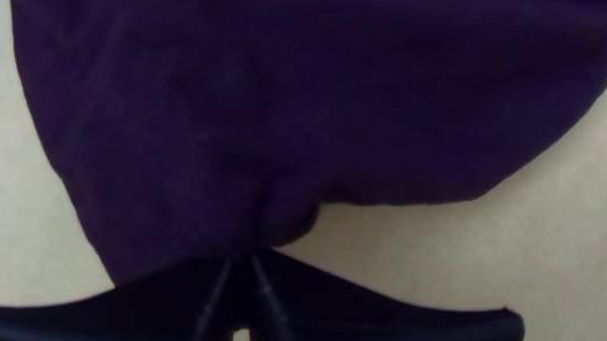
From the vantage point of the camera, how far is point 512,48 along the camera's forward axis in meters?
0.124

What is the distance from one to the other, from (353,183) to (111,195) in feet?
0.262

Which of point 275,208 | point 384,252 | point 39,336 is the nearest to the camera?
point 39,336

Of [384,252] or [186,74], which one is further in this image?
[384,252]

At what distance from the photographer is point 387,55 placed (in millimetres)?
128

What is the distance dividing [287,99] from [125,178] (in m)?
0.059

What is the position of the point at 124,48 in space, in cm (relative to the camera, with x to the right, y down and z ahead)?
(-6.1, -4.2, 12.1)

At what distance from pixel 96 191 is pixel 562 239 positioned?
0.631 feet

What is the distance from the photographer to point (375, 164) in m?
0.124

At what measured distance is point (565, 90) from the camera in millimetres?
128

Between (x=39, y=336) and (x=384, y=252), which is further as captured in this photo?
(x=384, y=252)

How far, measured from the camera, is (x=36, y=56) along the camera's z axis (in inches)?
5.18

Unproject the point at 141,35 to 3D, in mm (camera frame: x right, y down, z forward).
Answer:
(-54, -46, 121)

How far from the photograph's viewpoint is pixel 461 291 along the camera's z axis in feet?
0.500

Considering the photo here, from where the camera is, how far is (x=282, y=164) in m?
0.120

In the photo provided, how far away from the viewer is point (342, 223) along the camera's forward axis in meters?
0.154

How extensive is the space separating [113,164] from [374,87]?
9.1 centimetres

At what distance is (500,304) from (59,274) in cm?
20.8

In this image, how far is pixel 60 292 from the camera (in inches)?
6.47

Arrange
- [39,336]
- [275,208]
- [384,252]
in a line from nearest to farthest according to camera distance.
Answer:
[39,336] → [275,208] → [384,252]

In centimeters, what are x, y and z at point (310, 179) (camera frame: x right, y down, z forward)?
(0.2, 0.3, 12.1)

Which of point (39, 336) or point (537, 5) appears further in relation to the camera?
point (537, 5)

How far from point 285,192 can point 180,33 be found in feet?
0.206
